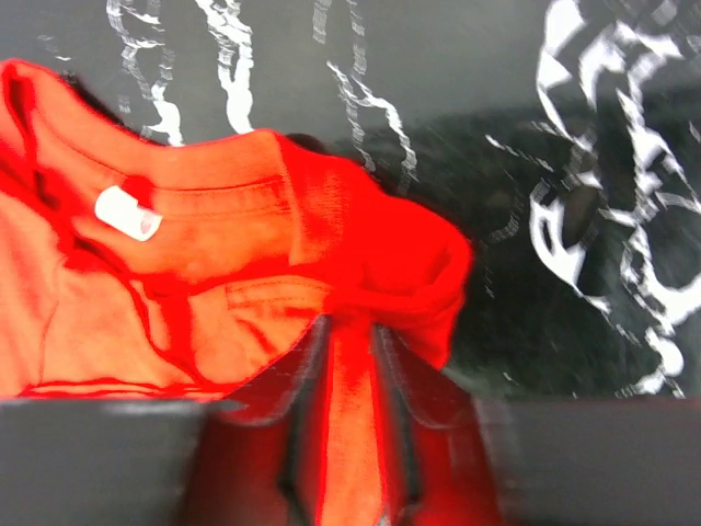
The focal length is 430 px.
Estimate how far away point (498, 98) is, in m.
0.12
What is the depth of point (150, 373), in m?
0.18
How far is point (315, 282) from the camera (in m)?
0.14
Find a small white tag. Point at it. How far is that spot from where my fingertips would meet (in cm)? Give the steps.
Where the fingertips would meet: at (349, 323), depth ~ 14.9 cm
Small white tag: at (128, 212), depth ~ 16.6 cm
Forward = object depth - fingertip depth = 16.6 - 14.9 = 1.7 cm
Right of the fingertips ~ -8.7 cm
Down from the fingertips ~ -4.1 cm
Distance = sqrt(forward**2 + right**2 + down**2) = sqrt(1.7**2 + (-8.7)**2 + (-4.1)**2) = 9.8 cm
